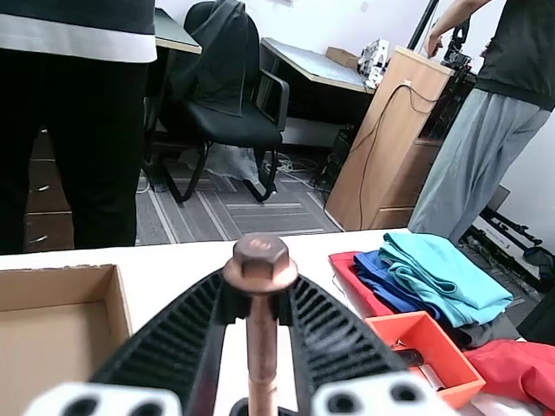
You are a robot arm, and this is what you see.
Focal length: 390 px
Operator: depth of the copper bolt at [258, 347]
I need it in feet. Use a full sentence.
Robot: The copper bolt at [258, 347] has a depth from the camera of 0.4 ft.
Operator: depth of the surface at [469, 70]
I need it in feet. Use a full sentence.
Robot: The surface at [469, 70] has a depth from the camera of 5.3 ft.
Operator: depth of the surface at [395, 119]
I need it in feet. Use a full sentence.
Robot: The surface at [395, 119] has a depth from the camera of 5.6 ft.
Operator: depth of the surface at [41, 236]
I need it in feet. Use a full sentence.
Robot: The surface at [41, 236] has a depth from the camera of 3.9 ft.
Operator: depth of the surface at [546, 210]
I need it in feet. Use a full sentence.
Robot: The surface at [546, 210] has a depth from the camera of 7.1 ft.
